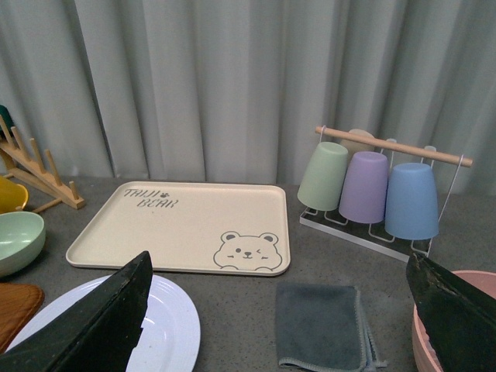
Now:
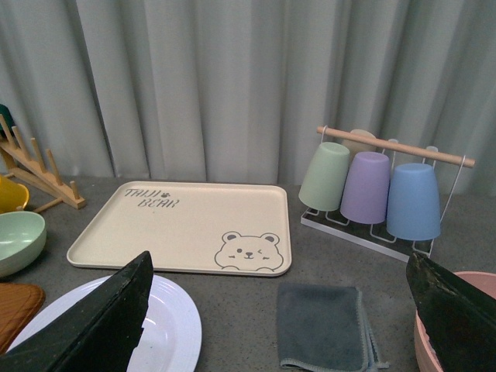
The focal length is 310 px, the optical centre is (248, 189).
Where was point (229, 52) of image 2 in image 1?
[228, 52]
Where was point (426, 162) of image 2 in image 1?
[424, 161]
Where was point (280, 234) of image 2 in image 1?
[279, 234]
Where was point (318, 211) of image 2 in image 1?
[316, 211]
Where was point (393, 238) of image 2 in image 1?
[391, 237]
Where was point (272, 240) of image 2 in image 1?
[271, 240]
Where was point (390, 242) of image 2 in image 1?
[388, 242]
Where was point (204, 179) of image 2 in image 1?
[203, 179]
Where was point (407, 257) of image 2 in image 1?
[406, 257]
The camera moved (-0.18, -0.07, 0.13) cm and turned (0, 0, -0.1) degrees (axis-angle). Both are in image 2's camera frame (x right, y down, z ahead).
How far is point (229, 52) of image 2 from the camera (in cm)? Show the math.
Same point in image 1: (228, 52)
Lens distortion: small
Without the rotation = (228, 52) rotated by (0, 0, 0.1) degrees = (228, 52)
Disparity in x = 228 - 229 = -1 px, too small to triangulate
Depth ~ 61.5 cm
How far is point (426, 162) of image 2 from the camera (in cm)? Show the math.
Same point in image 1: (424, 161)
Lens distortion: small
Without the rotation = (424, 161) rotated by (0, 0, 0.1) degrees = (424, 161)
Disparity in x = 424 - 426 = -2 px, too small to triangulate
Depth ~ 52.1 cm
